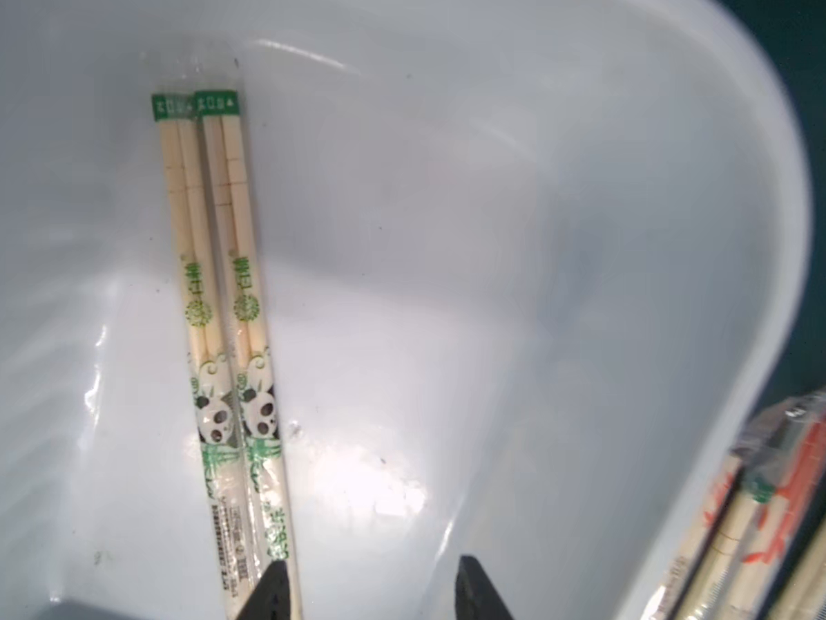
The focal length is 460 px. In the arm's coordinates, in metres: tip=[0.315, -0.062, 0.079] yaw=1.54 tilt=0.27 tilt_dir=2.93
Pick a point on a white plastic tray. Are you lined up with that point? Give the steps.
White plastic tray: pixel (530, 188)
Spot straight below the gripper: (365, 406)
Offset right in the image: about 0.051 m
Offset up in the image: about 0.068 m
Image right, in the arm's axes = (cos(yaw), sin(yaw)) = (cos(1.54), sin(1.54)) = (0.031, 1.000)
Image up, in the arm's axes = (-sin(yaw), cos(yaw)) = (-1.000, 0.031)
Move = offset right * image right + offset up * image up = 0.051 * (0.031, 1.000) + 0.068 * (-1.000, 0.031) = (-0.066, 0.053) m
Goal = tip + move = (0.315, -0.062) + (-0.066, 0.053) = (0.249, -0.009) m
Length of the move = sqrt((-0.066)^2 + 0.053^2) = 0.085 m
Lined up (within 0.02 m)? 0.085 >= 0.02, so no
